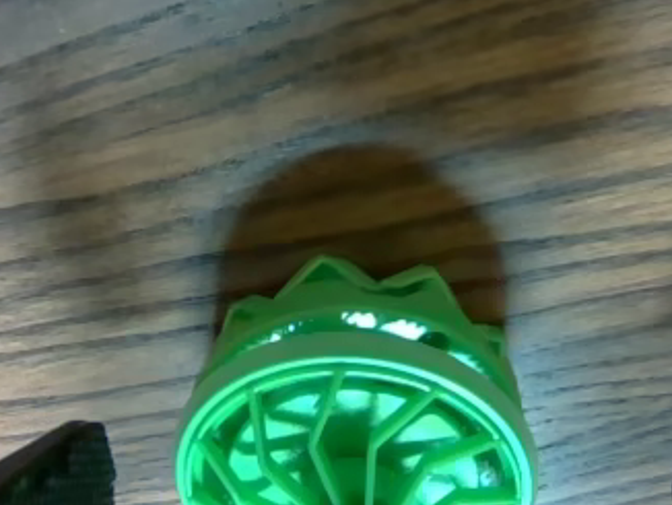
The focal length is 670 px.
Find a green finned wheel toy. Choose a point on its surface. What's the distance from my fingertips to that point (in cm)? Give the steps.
Where the fingertips would meet: at (382, 461), depth ≈ 9.5 cm
Green finned wheel toy: at (359, 448), depth ≈ 8.9 cm
Ahead = object depth - fingertip depth = 8.9 - 9.5 = -0.6 cm
Right of the fingertips ≈ -0.3 cm
Down from the fingertips ≈ -0.4 cm
Total distance = √(ahead² + right² + down²) = √((-0.6)² + (-0.3)² + (-0.4)²) = 0.8 cm
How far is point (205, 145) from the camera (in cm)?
9.5
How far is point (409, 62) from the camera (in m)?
0.09
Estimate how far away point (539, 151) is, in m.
0.10
